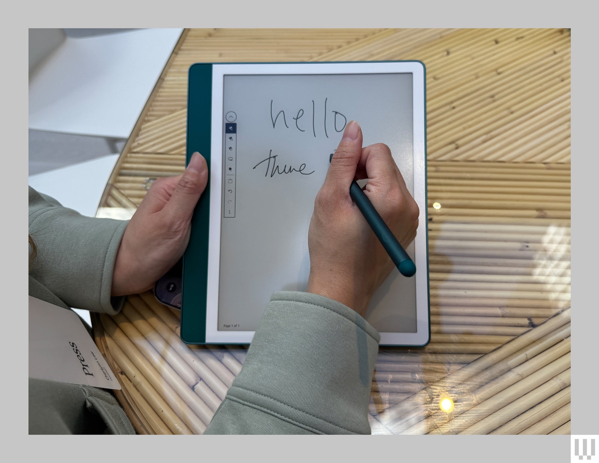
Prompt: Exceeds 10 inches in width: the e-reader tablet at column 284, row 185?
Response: No.

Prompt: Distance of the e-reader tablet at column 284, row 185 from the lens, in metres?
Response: It's 0.437 metres away.

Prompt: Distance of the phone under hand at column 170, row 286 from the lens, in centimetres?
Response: Approximately 44.7 centimetres.

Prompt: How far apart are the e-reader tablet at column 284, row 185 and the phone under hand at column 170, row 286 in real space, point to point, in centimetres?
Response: That's roughly 12.8 centimetres.

